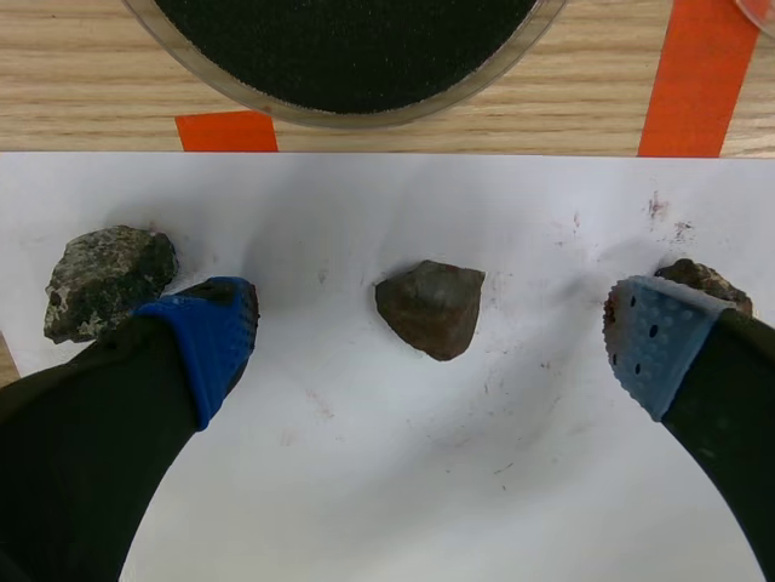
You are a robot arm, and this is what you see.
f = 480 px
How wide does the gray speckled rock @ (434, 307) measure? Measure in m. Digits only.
0.025

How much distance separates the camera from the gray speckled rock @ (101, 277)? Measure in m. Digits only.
0.094

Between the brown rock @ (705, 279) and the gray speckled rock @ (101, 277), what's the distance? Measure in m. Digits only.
0.131

